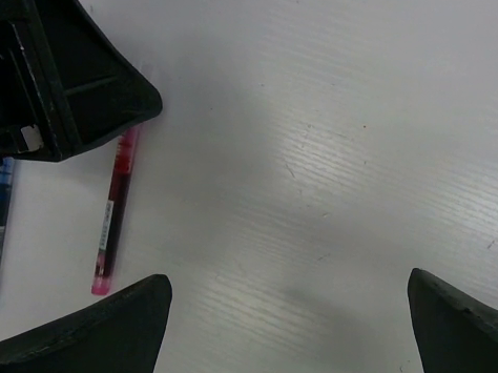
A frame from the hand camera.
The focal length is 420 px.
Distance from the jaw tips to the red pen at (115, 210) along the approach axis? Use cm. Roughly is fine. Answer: About 9cm.
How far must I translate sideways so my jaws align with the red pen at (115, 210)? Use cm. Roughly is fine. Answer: Maybe 11cm left.
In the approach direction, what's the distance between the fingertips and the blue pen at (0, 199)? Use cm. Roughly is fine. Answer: Around 10cm forward.
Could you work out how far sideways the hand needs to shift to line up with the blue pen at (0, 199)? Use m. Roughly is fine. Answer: Best guess: 0.19m left.
